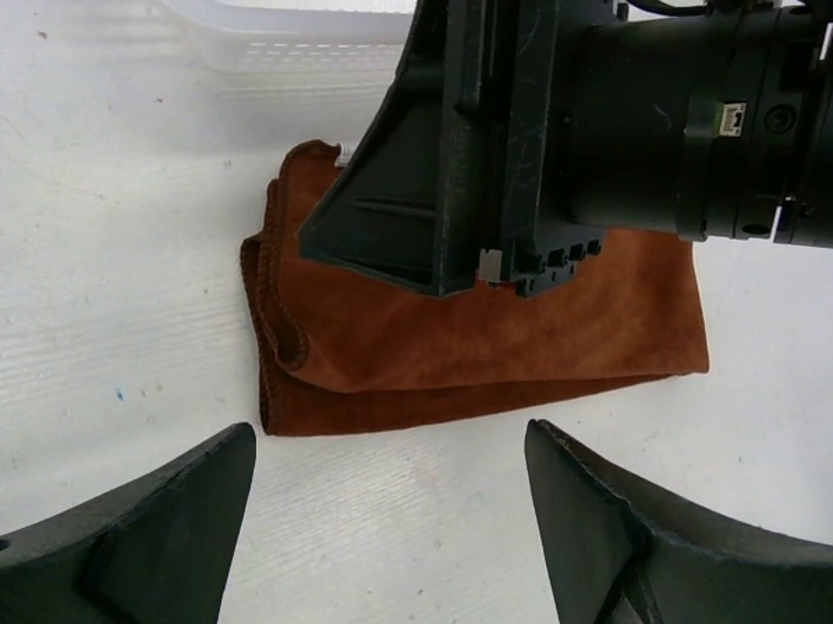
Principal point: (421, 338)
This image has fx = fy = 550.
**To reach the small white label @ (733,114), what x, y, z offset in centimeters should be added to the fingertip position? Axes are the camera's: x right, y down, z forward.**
(7.7, -7.4, -2.9)

